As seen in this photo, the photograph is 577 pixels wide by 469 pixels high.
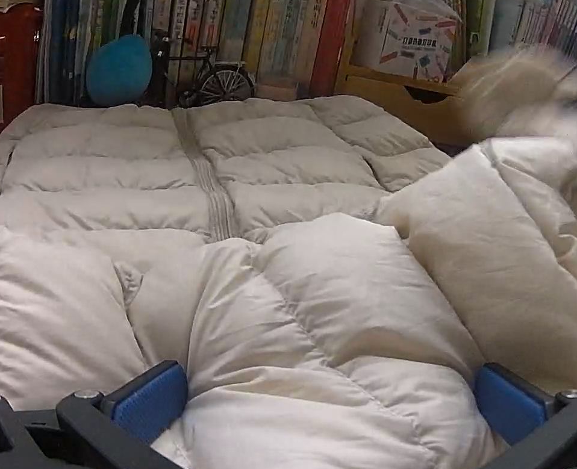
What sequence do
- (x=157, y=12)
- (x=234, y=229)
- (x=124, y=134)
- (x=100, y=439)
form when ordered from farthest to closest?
1. (x=157, y=12)
2. (x=124, y=134)
3. (x=234, y=229)
4. (x=100, y=439)

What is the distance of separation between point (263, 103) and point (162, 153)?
148 millimetres

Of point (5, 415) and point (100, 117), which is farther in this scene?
point (100, 117)

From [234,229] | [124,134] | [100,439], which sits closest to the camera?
[100,439]

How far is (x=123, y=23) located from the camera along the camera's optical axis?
43.5cm

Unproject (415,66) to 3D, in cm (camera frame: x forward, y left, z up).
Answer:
(54.8, -16.0, 22.2)

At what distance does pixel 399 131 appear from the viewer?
0.429m

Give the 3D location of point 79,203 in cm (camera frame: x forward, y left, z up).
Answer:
(24.4, 12.1, 1.9)

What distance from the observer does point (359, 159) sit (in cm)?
37.3

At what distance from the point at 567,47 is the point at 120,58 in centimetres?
68.3

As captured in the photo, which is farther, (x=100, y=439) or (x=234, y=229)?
(x=234, y=229)

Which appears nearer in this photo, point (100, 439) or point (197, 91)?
point (100, 439)

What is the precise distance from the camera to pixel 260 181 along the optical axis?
309 mm

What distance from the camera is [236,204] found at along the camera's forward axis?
0.890 feet

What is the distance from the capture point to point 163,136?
359 millimetres

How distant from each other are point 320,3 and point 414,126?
202 millimetres

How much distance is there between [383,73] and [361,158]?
8.76 inches

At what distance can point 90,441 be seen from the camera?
0.071 m

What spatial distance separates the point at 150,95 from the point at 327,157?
24.9 cm

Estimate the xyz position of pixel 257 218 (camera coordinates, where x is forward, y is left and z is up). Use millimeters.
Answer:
(262, 18, 9)

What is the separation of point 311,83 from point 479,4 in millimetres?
301

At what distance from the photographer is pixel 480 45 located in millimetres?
604

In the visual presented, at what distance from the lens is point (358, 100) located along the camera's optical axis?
0.474m
